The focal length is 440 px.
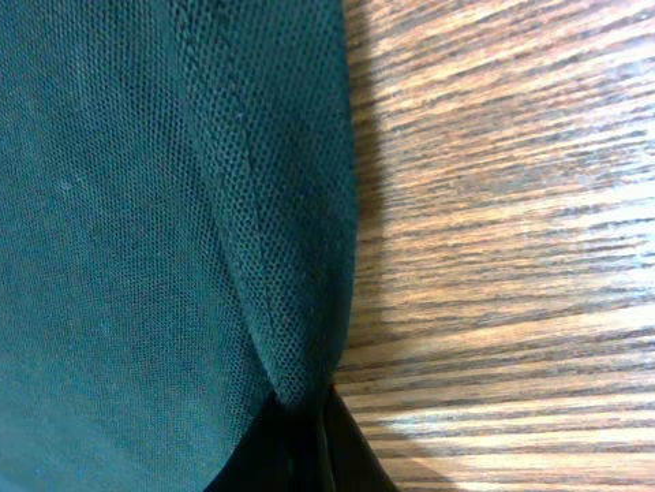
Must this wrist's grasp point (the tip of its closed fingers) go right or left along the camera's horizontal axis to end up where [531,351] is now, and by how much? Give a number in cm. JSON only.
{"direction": "right", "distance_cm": 4.0}

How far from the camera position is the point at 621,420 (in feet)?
0.258

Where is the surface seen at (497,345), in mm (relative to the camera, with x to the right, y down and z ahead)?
(29, 17, 78)

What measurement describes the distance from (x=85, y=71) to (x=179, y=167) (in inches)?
0.90

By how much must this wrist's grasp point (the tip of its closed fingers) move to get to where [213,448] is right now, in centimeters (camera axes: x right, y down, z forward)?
(-2.3, 1.6, 1.4)

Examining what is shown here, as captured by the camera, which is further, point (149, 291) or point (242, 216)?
point (149, 291)

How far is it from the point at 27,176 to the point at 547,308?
10.3cm

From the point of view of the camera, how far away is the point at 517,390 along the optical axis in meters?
0.081

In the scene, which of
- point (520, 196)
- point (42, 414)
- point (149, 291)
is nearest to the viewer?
point (520, 196)

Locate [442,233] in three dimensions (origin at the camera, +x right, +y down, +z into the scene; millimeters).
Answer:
(18, -2, 71)

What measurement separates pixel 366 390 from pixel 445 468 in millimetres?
25

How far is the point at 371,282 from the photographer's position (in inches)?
3.09

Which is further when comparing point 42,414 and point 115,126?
point 42,414

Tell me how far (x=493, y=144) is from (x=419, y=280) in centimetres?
2.5

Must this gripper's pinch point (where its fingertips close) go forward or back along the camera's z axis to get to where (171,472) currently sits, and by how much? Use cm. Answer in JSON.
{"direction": "forward", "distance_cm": 2.8}

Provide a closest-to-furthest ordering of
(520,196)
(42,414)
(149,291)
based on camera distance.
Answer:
(520,196), (149,291), (42,414)

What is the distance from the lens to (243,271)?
78 millimetres

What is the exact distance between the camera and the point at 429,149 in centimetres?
6.5

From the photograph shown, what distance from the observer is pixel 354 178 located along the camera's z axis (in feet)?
0.231

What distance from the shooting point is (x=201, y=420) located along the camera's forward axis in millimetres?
106

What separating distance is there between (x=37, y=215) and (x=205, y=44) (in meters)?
0.060

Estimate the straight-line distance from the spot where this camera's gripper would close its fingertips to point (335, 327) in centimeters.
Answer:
2.4

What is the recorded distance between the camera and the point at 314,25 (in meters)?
0.060

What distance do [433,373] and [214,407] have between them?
2.00 inches

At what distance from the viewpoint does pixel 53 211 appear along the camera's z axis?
92 millimetres

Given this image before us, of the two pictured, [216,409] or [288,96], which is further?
[216,409]

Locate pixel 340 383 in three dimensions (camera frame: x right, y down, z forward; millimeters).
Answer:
(3, 28, 92)
